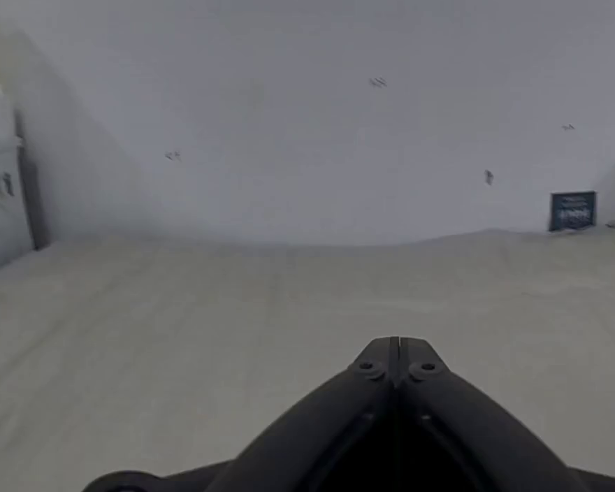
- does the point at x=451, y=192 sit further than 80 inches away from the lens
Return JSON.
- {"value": false}
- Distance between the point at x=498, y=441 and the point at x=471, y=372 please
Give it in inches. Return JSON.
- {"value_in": 22.1}
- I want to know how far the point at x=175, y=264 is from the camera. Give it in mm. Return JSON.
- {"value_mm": 1042}
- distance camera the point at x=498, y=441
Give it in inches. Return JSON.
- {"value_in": 2.5}
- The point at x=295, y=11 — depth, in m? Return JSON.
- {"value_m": 0.997}
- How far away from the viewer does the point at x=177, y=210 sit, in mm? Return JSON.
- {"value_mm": 1256}
